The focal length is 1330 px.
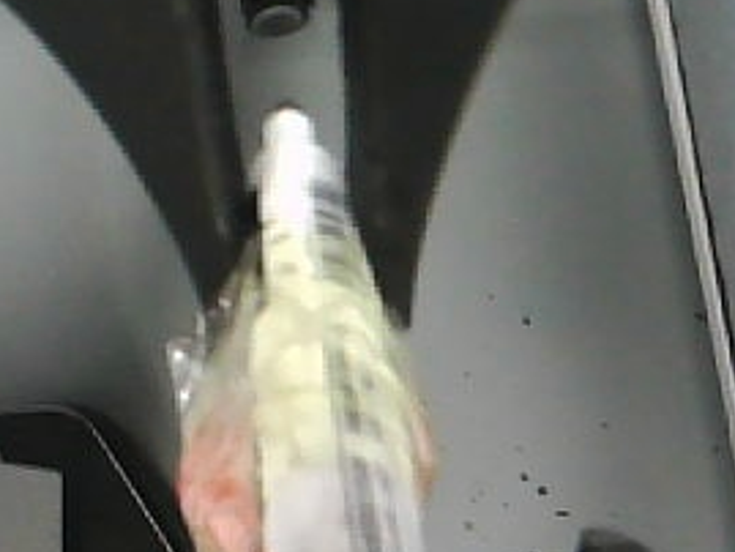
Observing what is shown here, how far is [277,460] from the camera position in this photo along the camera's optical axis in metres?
0.12

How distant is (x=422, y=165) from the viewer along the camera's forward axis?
15.1 centimetres

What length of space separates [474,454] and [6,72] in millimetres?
573

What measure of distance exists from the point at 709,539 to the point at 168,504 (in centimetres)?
43.7

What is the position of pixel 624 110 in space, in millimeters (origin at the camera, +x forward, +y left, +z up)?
(1245, -235, 152)

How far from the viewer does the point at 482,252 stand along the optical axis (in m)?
1.19

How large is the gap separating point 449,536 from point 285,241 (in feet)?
3.19

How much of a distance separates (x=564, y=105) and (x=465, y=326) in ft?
0.78

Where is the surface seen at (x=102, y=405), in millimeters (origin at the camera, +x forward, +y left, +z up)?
(1141, 229, -112)

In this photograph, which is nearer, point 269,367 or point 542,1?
point 269,367

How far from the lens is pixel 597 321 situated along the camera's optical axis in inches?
45.85

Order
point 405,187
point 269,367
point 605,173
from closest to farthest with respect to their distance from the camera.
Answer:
1. point 269,367
2. point 405,187
3. point 605,173

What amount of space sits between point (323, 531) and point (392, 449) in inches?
0.57

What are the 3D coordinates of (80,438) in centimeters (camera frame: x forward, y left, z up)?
(99.0, 21.5, -12.2)

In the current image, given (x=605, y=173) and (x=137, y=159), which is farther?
(x=605, y=173)

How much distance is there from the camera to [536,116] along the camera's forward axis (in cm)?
124.5

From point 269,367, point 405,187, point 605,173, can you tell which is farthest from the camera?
point 605,173

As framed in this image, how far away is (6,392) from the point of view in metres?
1.15

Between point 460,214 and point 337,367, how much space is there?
1087 mm

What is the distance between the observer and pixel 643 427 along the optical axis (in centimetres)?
112.6

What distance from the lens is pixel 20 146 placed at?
1.24 metres

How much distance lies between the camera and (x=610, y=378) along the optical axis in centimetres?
114.4

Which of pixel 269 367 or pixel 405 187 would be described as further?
pixel 405 187
